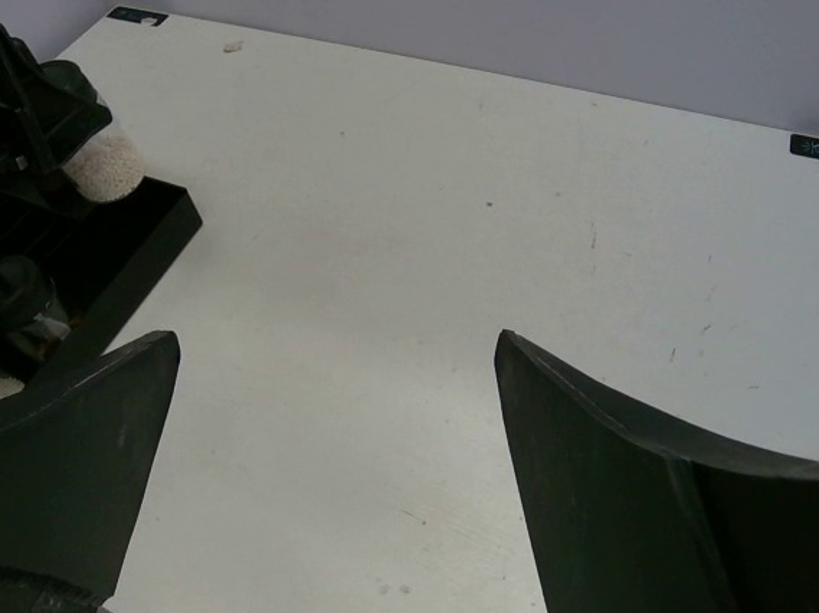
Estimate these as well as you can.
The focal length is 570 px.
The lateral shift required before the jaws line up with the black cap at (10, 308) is twenty-eight centimetres left.
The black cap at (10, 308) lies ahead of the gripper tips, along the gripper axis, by nineteen centimetres.
